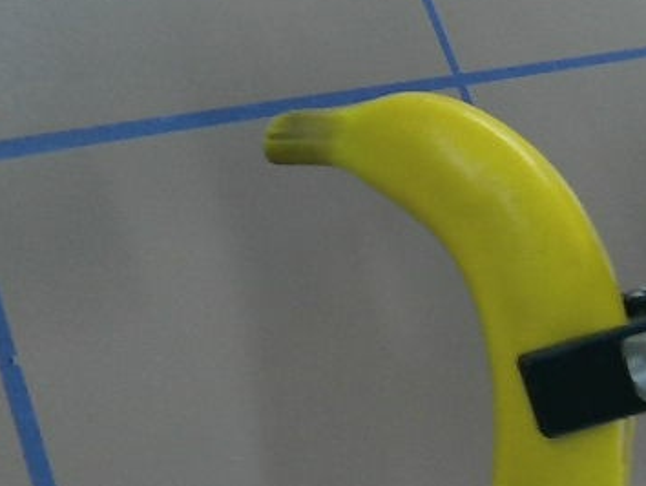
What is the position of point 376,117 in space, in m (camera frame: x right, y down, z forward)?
(0.014, -0.032, 0.217)

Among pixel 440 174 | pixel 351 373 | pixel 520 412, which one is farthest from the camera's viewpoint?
pixel 351 373

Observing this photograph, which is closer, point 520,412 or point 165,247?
point 520,412

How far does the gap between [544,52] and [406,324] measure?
29.2 cm

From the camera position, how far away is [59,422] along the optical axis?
37.0cm

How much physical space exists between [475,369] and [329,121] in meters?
0.35

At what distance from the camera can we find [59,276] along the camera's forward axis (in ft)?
1.28

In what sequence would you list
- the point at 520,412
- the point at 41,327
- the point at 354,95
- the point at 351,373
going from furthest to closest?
the point at 354,95, the point at 351,373, the point at 41,327, the point at 520,412

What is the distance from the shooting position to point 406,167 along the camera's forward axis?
0.701 ft

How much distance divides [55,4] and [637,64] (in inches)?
21.28

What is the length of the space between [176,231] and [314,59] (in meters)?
0.17

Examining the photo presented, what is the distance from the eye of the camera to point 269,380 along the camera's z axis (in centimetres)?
44.4

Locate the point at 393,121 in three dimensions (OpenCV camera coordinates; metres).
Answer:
(0.018, -0.031, 0.216)

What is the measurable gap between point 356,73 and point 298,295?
0.17 meters

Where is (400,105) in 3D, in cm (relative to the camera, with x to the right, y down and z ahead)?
(2.0, -3.5, 21.9)

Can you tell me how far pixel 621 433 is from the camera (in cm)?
19.2

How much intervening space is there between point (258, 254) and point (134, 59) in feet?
0.42

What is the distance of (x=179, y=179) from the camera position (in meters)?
0.45

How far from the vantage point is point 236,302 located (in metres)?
0.45

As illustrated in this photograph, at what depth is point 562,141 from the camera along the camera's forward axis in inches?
26.08

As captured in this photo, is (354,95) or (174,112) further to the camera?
(354,95)

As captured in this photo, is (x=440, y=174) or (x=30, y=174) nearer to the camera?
(x=440, y=174)

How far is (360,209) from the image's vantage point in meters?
0.52
